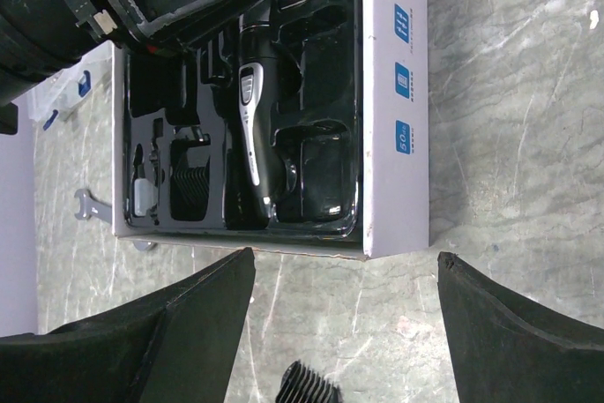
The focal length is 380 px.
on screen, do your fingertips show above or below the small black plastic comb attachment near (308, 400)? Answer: above
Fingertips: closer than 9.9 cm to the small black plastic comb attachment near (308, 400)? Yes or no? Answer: no
